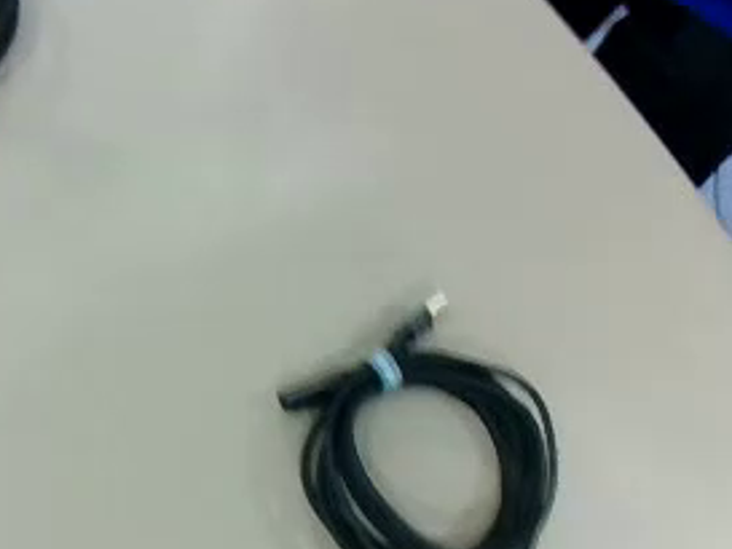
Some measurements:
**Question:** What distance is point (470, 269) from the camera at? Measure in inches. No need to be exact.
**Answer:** Its depth is about 20 in.

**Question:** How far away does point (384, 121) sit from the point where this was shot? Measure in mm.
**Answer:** Roughly 527 mm.

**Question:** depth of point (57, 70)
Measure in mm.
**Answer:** About 484 mm.

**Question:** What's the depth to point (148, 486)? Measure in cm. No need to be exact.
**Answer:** Looks like 43 cm.

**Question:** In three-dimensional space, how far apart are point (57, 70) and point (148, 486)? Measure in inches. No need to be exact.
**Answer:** Around 9 in, point to point.

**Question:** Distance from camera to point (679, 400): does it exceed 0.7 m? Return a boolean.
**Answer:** false

